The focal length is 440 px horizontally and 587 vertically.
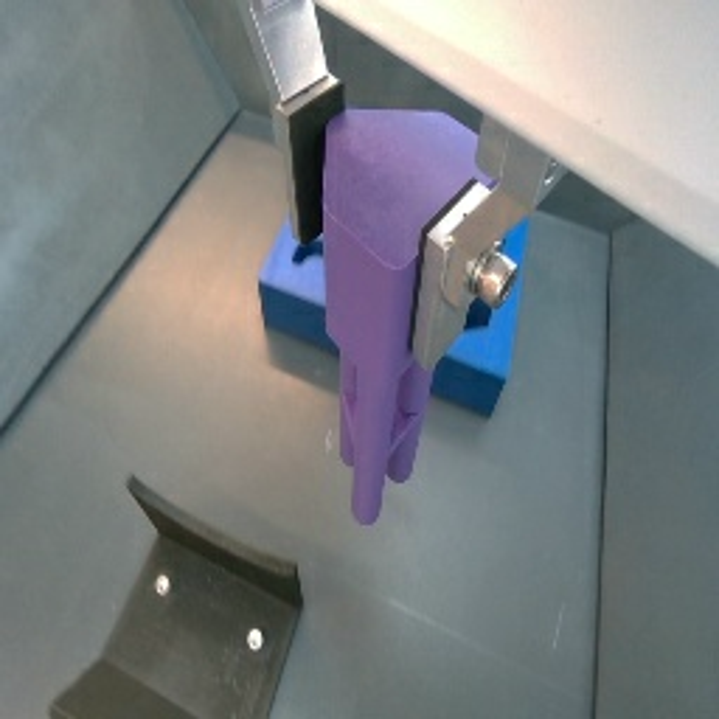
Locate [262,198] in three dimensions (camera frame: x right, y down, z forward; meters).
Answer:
(-0.106, -0.145, 0.523)

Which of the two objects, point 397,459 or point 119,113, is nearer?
point 397,459

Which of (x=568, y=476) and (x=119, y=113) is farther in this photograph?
(x=119, y=113)

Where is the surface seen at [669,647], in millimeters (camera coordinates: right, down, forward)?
(207, 141, 283)

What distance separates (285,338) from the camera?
43.3cm

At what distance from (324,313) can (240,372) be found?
93 mm

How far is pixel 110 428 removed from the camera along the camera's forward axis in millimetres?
384

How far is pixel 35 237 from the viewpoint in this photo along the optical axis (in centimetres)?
41.1

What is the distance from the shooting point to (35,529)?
343 mm

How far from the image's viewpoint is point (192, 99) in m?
0.548

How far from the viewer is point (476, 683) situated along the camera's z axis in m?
0.307

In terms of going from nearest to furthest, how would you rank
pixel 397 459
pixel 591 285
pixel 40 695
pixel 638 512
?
pixel 397 459
pixel 40 695
pixel 638 512
pixel 591 285

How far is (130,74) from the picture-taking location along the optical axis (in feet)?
1.631

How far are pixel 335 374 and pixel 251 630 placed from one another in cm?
18.0

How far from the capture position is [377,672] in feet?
1.010

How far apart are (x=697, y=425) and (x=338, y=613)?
0.298 meters

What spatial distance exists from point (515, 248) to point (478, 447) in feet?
0.505

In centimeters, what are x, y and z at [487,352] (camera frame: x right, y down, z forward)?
(11.6, -0.5, 37.2)

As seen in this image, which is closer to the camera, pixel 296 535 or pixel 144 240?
pixel 296 535

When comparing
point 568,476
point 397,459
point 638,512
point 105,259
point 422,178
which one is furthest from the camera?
point 105,259

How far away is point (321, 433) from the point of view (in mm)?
388

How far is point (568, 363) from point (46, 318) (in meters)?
0.503

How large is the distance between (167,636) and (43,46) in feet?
1.457
